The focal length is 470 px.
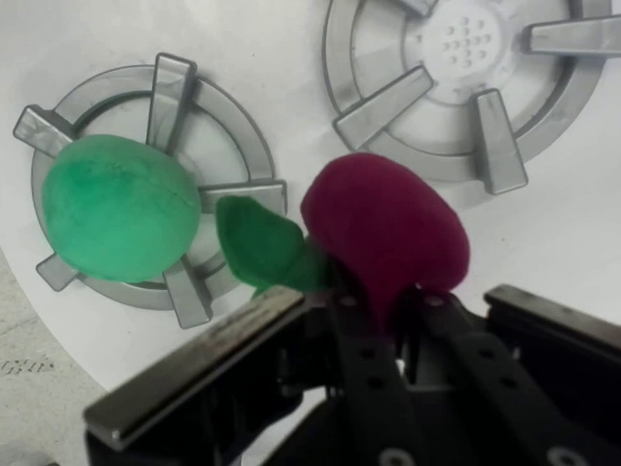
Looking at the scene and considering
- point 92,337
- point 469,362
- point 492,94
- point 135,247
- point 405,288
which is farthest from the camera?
point 92,337

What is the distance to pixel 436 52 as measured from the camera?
226mm

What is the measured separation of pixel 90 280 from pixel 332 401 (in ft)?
0.740

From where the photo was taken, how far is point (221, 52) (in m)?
0.241

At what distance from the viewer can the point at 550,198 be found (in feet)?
0.850

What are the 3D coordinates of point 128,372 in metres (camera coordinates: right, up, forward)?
(-0.118, -0.090, 0.302)

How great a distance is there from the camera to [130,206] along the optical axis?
0.621 feet

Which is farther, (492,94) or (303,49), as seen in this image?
(303,49)

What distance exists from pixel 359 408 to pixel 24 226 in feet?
0.885

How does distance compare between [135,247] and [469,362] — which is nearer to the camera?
[469,362]

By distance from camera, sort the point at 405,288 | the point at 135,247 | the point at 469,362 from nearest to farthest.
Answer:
the point at 469,362
the point at 405,288
the point at 135,247

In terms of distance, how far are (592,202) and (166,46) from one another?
9.38 inches

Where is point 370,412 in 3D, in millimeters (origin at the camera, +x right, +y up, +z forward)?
(10, -30, 79)

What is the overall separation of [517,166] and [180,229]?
0.513ft

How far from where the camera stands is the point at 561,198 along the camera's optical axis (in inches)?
10.19

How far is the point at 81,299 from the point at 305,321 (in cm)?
21.7

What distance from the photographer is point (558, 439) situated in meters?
0.075

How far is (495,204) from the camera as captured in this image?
26.0 cm

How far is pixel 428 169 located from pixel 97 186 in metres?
0.155

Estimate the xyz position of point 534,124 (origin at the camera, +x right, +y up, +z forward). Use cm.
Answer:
(10.7, 5.2, 23.3)

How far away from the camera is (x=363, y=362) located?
0.315ft

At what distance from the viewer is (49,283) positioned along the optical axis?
0.869 feet

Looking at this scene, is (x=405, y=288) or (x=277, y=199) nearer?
(x=405, y=288)
